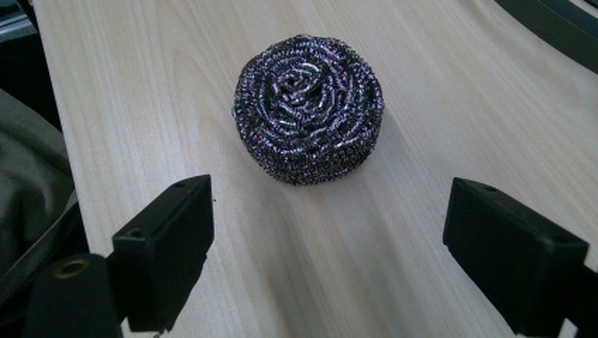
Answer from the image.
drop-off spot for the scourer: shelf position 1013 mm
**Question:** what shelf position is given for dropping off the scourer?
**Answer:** 1013 mm

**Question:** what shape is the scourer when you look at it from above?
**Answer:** roughly round

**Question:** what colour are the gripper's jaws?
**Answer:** the gripper's jaws are black.

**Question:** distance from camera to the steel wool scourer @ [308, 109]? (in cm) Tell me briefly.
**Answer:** The steel wool scourer @ [308, 109] sits 11.0 centimetres from the camera.

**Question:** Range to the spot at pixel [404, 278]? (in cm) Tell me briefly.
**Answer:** Along the camera's viewing axis, the spot at pixel [404, 278] is 12.9 centimetres out.

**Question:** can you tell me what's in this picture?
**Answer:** a shiny metal scourer sits on a pale wood-look table, with a gripper's two dark jaws in the foreground.

